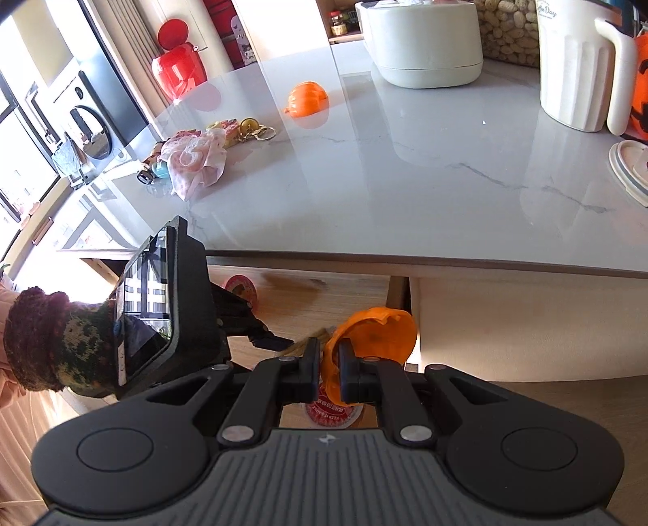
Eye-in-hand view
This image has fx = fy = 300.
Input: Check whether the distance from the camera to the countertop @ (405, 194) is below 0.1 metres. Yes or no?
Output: no
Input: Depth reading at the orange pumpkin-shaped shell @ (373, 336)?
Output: The distance from the camera to the orange pumpkin-shaped shell @ (373, 336) is 0.131 metres.
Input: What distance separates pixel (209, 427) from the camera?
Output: The camera is separated from pixel (209, 427) by 0.063 metres.
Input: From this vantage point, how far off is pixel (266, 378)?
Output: From the lens, pixel (266, 378) is about 0.083 metres away.
